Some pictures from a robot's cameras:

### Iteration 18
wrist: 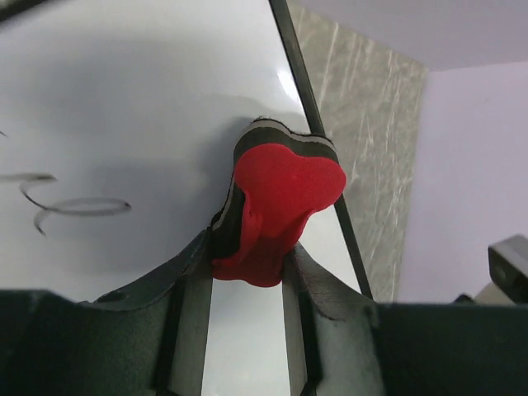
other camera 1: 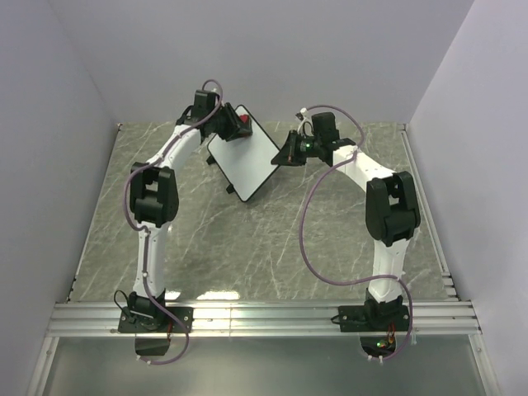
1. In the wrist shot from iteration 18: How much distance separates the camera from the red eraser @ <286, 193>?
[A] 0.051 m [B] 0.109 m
B

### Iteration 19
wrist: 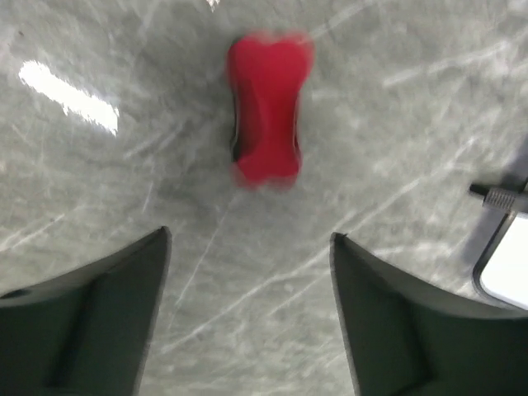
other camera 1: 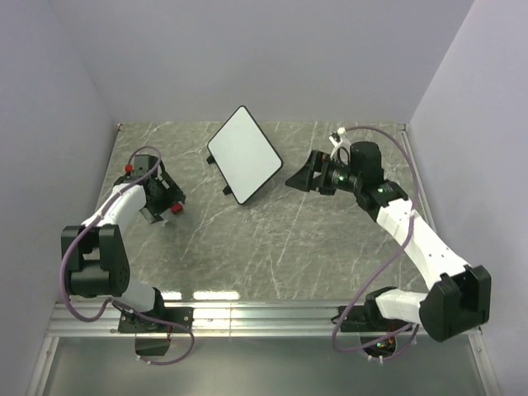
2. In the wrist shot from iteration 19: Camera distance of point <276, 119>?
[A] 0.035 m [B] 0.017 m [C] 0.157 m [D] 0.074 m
C
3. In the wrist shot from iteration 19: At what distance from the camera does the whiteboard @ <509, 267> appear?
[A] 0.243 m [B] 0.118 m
A
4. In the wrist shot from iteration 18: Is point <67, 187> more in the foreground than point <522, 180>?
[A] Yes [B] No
A
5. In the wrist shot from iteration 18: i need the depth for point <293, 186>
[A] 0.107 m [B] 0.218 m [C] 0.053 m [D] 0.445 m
A
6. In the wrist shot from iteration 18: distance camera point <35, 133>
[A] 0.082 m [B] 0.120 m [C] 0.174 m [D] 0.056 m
B
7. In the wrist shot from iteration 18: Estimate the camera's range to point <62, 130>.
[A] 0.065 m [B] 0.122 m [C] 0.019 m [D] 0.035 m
B
